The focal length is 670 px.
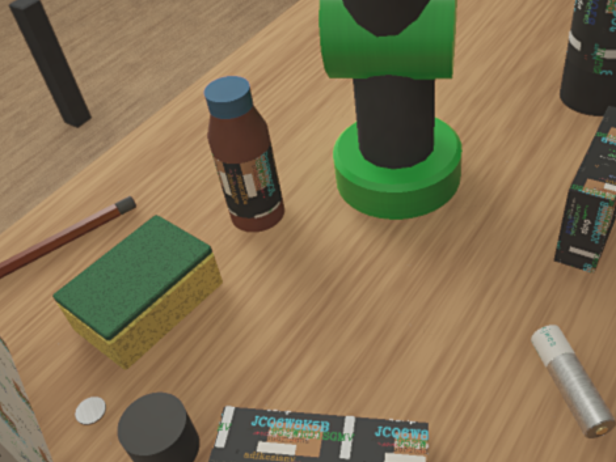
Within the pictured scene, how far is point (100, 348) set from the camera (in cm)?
43.2

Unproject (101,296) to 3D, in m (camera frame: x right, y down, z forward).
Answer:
(-0.129, 0.041, 0.422)

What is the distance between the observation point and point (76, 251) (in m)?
0.51

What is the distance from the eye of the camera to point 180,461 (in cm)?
36.4

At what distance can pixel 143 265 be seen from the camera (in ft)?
1.43

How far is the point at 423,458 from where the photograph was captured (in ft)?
1.14

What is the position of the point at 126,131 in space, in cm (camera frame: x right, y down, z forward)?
(-53.2, -29.1, 198.8)

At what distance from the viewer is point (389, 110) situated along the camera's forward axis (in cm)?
44.1

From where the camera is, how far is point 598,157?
0.41 meters

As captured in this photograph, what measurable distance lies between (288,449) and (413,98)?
0.23 m

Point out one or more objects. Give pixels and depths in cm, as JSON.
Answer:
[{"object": "cap", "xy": [159, 436], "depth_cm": 35.5}, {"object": "box", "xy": [599, 189], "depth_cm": 39.4}, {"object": "sponge", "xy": [139, 289], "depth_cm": 42.1}, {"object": "pencil", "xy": [49, 245], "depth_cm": 50.5}]

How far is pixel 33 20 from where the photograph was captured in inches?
70.55
